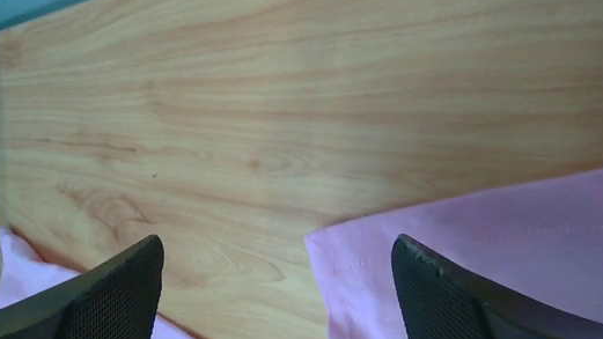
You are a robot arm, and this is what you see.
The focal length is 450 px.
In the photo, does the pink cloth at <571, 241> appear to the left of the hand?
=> No.
